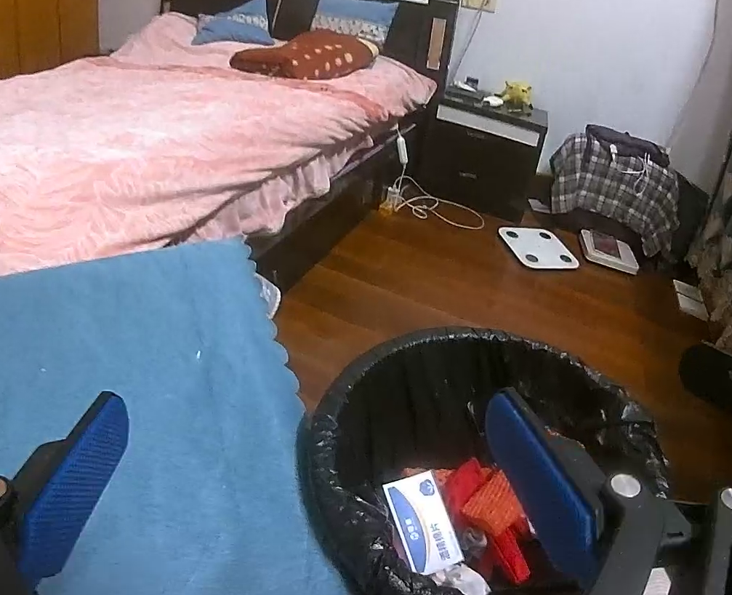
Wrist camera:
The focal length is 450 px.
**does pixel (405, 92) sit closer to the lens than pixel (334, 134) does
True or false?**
False

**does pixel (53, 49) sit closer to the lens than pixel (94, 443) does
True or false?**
False

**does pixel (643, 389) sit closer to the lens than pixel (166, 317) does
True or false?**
False

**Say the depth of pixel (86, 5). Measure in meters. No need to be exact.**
2.4

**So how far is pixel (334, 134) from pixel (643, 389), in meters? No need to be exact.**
1.2

